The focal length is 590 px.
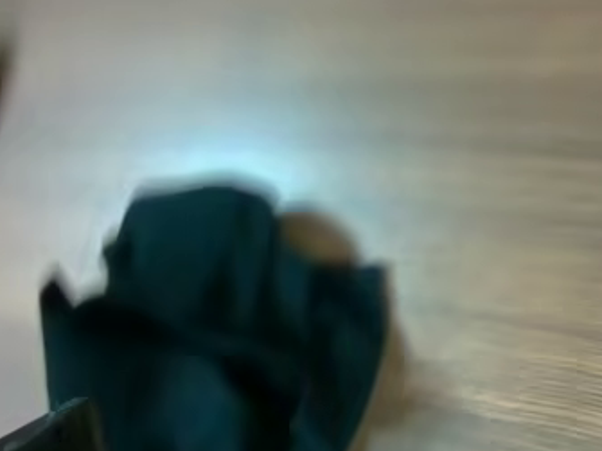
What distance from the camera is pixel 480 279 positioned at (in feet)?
1.08

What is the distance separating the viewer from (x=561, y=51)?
0.33 m

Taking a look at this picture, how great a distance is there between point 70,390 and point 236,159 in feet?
0.60

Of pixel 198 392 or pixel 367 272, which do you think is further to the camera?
pixel 367 272

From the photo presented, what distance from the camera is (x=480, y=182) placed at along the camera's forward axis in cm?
34.2

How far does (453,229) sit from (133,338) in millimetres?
197

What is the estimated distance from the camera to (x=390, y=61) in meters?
0.39

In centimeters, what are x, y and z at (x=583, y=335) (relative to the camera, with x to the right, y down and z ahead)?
(15.2, 6.0, 29.5)

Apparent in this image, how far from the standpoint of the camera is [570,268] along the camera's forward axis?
0.31 metres

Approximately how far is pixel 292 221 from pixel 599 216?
0.20 m

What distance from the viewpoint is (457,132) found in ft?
1.17

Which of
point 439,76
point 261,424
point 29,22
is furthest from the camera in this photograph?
point 29,22

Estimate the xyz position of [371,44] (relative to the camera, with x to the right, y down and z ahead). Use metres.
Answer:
(0.050, -0.126, 0.402)

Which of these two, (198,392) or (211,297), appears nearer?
(198,392)

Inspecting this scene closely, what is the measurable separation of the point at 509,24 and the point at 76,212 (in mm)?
362

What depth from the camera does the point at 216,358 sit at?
1.095 ft

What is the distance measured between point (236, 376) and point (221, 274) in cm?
6.2

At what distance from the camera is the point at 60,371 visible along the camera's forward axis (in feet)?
1.18

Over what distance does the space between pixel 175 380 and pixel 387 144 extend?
19.0cm

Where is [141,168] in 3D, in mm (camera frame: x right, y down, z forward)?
(-121, -45, 478)

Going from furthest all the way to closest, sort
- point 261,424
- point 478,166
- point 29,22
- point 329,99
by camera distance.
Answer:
point 29,22 → point 329,99 → point 478,166 → point 261,424

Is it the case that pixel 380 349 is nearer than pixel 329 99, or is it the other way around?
pixel 380 349

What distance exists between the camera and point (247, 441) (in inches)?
12.20
